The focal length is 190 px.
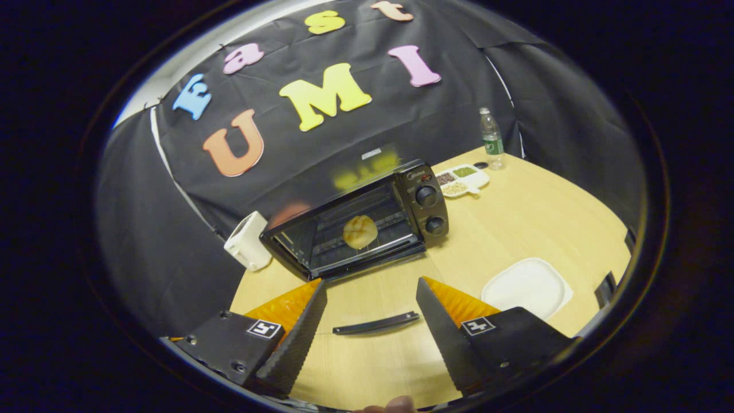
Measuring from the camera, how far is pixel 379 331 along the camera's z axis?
0.733ft

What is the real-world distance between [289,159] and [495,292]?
2.758 feet

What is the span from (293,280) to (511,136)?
1229mm

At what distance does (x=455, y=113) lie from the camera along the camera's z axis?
672mm

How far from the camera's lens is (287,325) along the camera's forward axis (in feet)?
0.245

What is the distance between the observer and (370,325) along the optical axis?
22.3 cm

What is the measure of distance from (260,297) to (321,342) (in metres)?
0.281

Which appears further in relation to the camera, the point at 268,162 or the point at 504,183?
the point at 268,162

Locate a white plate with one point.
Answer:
(526,287)

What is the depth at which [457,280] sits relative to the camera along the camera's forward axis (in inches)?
10.32

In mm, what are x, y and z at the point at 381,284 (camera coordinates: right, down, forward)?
(24, 160, 325)

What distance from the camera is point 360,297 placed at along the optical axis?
0.316m

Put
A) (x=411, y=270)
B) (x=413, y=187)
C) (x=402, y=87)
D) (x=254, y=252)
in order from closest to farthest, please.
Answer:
(x=413, y=187)
(x=411, y=270)
(x=254, y=252)
(x=402, y=87)

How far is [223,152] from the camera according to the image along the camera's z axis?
1.964 ft

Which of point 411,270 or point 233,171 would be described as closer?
point 411,270

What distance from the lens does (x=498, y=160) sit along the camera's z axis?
426 mm

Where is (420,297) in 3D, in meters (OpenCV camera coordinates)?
(0.042, 0.081, 0.130)

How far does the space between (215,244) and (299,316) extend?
848 mm
